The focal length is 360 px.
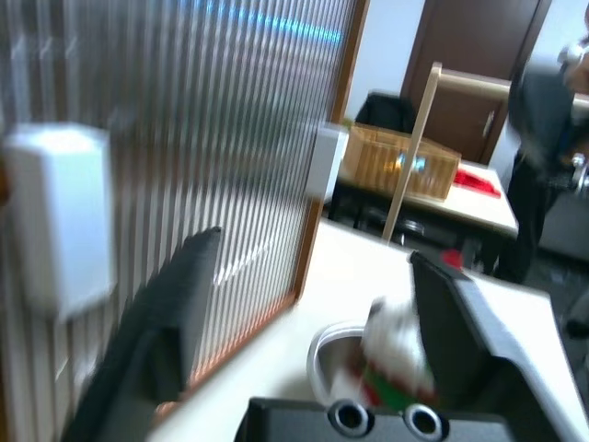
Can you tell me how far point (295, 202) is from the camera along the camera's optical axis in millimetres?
330

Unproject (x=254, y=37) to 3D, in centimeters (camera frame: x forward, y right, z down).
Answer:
(20.5, -2.3, -10.6)

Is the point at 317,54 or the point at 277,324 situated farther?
the point at 277,324

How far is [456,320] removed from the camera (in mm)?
83

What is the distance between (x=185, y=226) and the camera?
209 mm

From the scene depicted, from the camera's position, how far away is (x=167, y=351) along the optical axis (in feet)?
0.262

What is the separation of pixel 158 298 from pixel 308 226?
0.295m

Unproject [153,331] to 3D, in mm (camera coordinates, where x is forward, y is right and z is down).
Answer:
(77, -30, 23)

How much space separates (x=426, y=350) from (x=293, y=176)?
22.4 cm

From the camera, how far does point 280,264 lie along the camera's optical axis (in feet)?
1.148

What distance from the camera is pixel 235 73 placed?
202mm

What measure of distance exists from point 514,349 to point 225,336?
260 millimetres

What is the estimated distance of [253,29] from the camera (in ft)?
0.664

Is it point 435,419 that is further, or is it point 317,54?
point 317,54

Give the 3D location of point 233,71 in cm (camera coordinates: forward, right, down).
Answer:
(20.0, -3.4, -8.4)

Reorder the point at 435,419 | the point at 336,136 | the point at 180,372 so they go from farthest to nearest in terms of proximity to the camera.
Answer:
1. the point at 336,136
2. the point at 180,372
3. the point at 435,419

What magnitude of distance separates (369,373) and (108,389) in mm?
256

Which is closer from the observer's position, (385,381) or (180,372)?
(180,372)

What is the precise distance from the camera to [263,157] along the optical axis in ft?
0.844

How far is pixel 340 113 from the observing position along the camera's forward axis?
1.074 ft

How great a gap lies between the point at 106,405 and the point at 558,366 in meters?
0.545

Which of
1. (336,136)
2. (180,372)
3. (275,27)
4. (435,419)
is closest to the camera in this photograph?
(435,419)

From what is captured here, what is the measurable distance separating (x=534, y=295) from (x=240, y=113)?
0.614m
